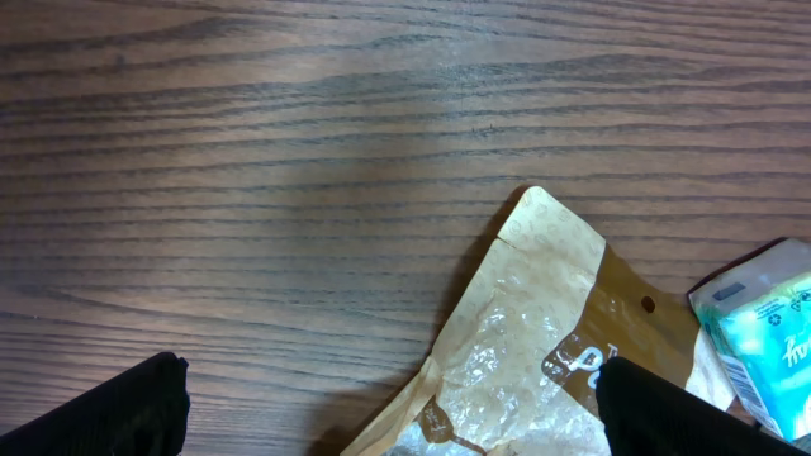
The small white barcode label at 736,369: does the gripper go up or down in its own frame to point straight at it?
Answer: down
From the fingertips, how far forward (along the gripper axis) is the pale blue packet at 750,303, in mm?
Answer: 66
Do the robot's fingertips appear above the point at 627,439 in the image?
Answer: yes
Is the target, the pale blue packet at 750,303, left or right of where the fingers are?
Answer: right
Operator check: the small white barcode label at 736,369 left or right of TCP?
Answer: right
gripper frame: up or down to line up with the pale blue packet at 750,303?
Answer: down
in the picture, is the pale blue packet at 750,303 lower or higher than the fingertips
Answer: higher
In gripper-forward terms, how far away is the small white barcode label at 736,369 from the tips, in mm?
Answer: 66
